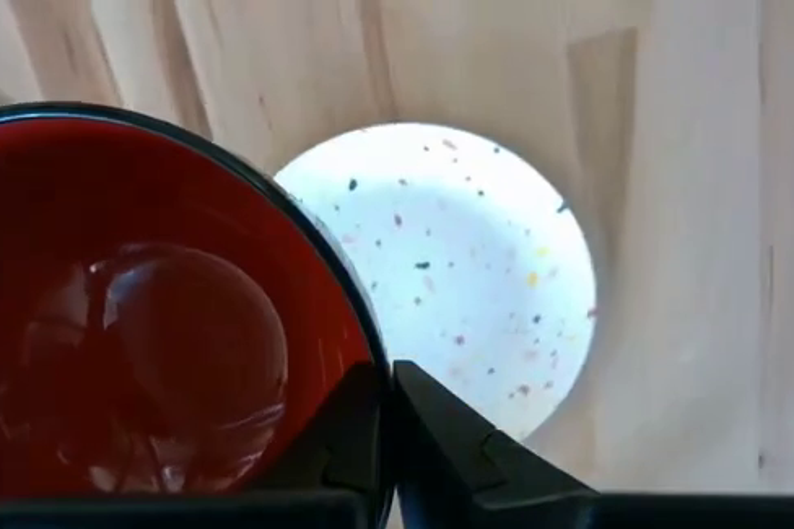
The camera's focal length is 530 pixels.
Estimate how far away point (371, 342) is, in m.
0.099
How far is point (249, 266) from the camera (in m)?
0.131
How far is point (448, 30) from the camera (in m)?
0.253
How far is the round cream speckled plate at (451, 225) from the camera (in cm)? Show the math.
True size: about 18.6 cm
Opposite edges: (378, 126), (557, 404)
Size in the image = sqrt((557 - 378)^2 + (404 - 126)^2) = 331 px
Distance from the camera = focal length * true size / size in the image = 530 * 18.6 / 331 = 29.8 cm
